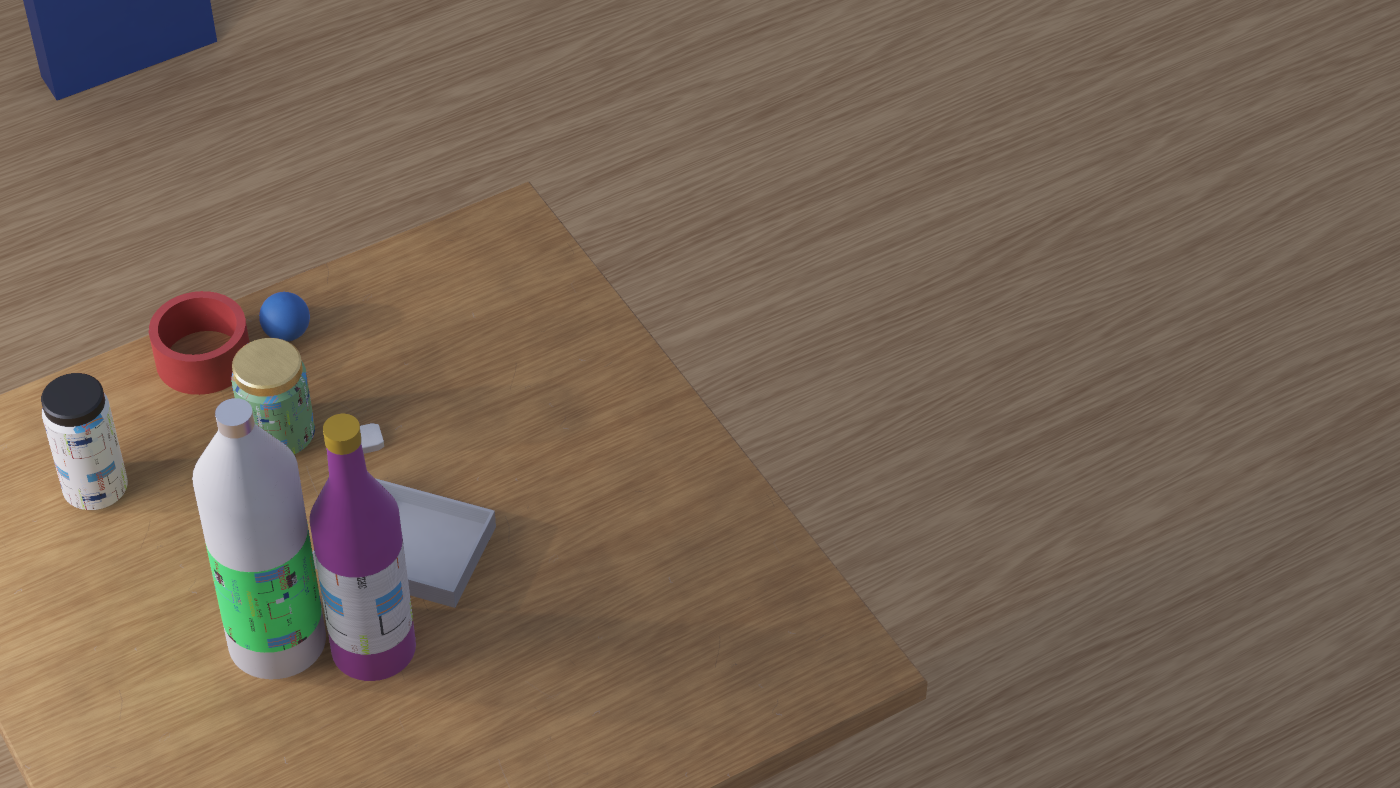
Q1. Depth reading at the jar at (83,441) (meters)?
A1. 2.50 m.

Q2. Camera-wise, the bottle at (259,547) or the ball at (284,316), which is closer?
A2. The bottle.

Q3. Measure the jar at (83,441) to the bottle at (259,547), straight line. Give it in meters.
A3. 0.28 m.

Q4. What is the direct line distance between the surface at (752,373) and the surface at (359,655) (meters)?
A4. 1.32 m.

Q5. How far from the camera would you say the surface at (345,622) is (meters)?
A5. 2.39 m.

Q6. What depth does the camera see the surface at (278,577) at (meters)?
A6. 2.34 m.

